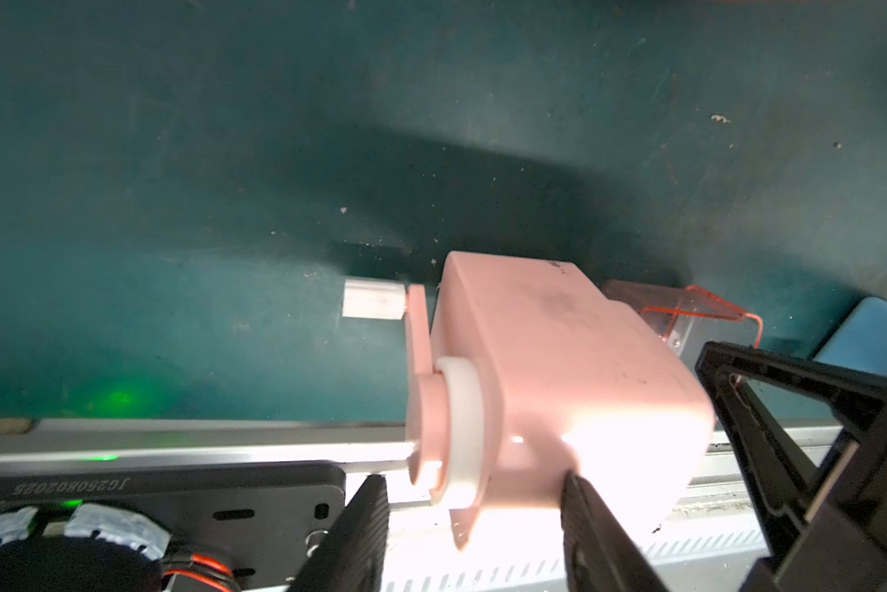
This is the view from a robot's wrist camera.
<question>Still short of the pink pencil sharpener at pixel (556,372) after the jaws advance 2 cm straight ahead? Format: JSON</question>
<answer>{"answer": false}</answer>
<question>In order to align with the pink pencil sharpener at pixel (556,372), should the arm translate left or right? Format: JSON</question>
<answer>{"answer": "right"}</answer>
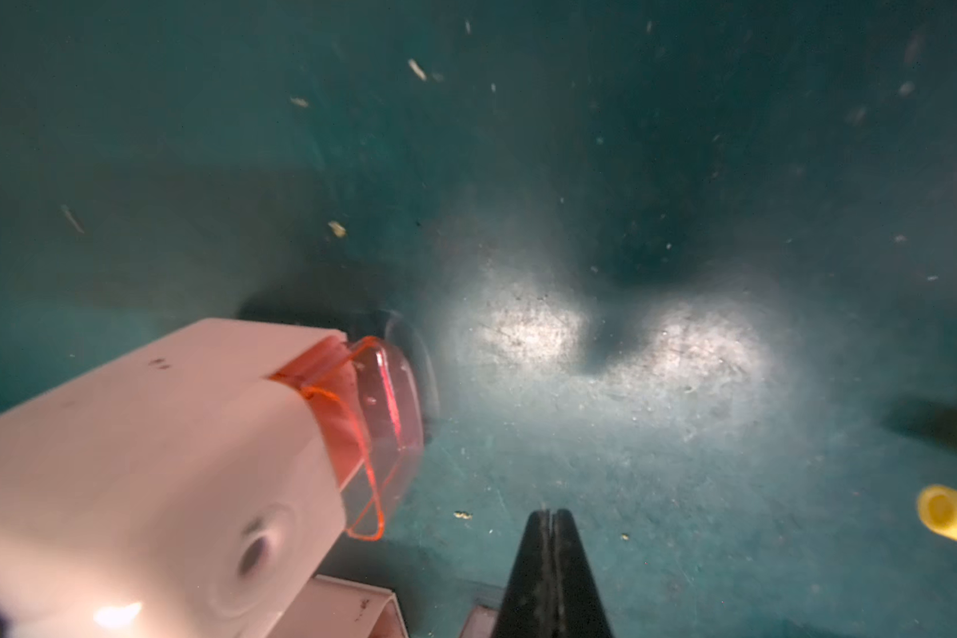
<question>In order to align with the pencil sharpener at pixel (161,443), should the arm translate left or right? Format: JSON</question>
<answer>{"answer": "left"}</answer>
